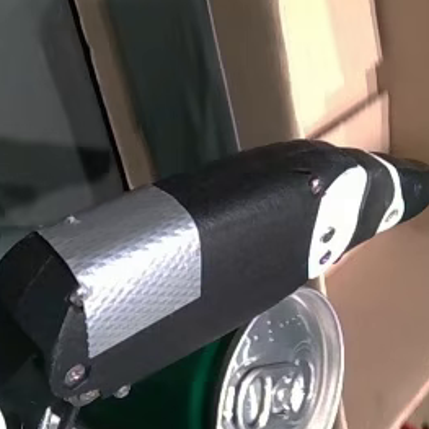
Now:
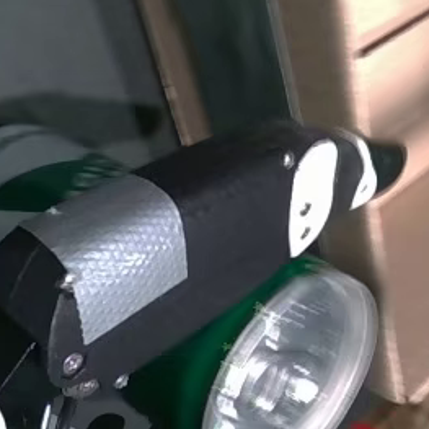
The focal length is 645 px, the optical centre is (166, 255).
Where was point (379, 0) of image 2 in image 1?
[311, 104]
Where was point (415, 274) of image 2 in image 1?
[355, 349]
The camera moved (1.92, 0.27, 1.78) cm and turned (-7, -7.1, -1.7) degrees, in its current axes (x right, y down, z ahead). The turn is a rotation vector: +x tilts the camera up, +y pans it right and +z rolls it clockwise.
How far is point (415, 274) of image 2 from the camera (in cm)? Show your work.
Same point in image 1: (355, 349)
Lens distortion: small
With the camera's turn undone = (355, 349) rotated by (7, 7.1, 1.7) degrees = (441, 279)
Disparity in x = 441 - 415 = 26 px
Pixels from centre = 441 - 166 = 275 px
Depth = (focal length * move right - pixels from centre * move ahead) / disparity = (645 * 1.92 - 275 * 1.78) / 26 = (1238.4 - 489.5) / 26 = 748.9 / 26 = 28.8 cm
